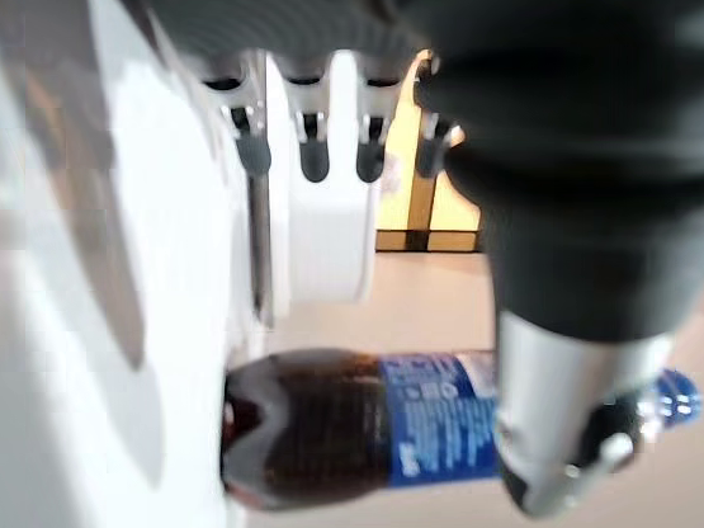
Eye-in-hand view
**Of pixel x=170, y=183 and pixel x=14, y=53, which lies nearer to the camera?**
Pixel x=14, y=53.

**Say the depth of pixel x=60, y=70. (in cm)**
Approx. 6.7 cm.

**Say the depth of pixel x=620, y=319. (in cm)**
Approx. 6.4 cm.

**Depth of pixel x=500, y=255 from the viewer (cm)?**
Approx. 7.0 cm.

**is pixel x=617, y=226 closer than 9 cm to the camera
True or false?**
True.

